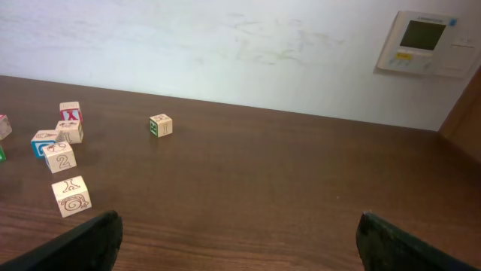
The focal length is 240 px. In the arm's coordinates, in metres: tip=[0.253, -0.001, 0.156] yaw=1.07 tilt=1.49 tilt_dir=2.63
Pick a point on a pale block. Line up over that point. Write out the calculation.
Pale block: at (61, 161)
Where the gripper would land: below the image
Error right in the image ≈ -0.230 m
Error up in the image ≈ 0.206 m
Image right, in the arm's axes = (cos(yaw), sin(yaw)) = (cos(1.07), sin(1.07)) = (0.480, 0.877)
Image up, in the arm's axes = (-sin(yaw), cos(yaw)) = (-0.877, 0.480)
Move = error right × image right + error up × image up = -0.230 × (0.480, 0.877) + 0.206 × (-0.877, 0.480) = (-0.291, -0.103) m
New position = tip + move = (0.253, -0.001) + (-0.291, -0.103) = (-0.038, -0.104) m
Distance to move = √((-0.291)² + (-0.103)²) = 0.309 m
Lined up before the move (within 0.02 m)? 0.309 ≥ 0.02, so no
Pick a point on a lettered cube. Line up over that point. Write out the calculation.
Lettered cube: at (71, 191)
Where the gripper would land: below the image
Error right in the image ≈ -0.175 m
Error up in the image ≈ 0.140 m
Image right, in the arm's axes = (cos(yaw), sin(yaw)) = (cos(1.07), sin(1.07)) = (0.480, 0.877)
Image up, in the arm's axes = (-sin(yaw), cos(yaw)) = (-0.877, 0.480)
Move = error right × image right + error up × image up = -0.175 × (0.480, 0.877) + 0.140 × (-0.877, 0.480) = (-0.207, -0.086) m
New position = tip + move = (0.253, -0.001) + (-0.207, -0.086) = (0.046, -0.087) m
Distance to move = √((-0.207)² + (-0.086)²) = 0.224 m
Lined up before the move (within 0.02 m)? 0.224 ≥ 0.02, so no
